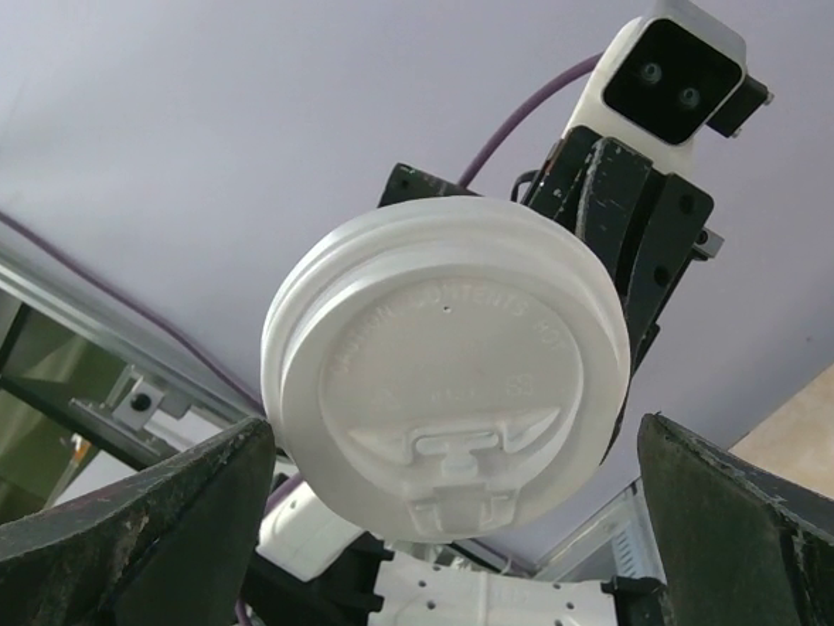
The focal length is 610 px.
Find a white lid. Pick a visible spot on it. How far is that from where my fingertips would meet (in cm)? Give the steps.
Where the fingertips would meet: at (455, 428), depth ≈ 14.9 cm
White lid: at (448, 346), depth ≈ 13.7 cm
Forward = object depth - fingertip depth = 13.7 - 14.9 = -1.2 cm
Right of the fingertips ≈ -0.1 cm
Down from the fingertips ≈ -2.0 cm
Distance = sqrt(forward^2 + right^2 + down^2) = sqrt((-1.2)^2 + (-0.1)^2 + (-2.0)^2) = 2.3 cm
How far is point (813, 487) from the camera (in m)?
0.591
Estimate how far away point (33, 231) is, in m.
0.682
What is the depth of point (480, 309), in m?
0.131
